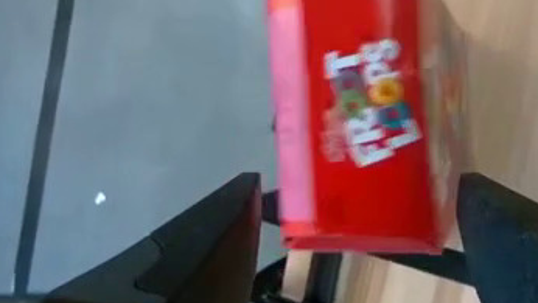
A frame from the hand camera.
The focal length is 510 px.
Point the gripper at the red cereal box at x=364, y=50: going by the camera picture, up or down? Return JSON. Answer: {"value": "up"}
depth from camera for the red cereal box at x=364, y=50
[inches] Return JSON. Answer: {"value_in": 5}
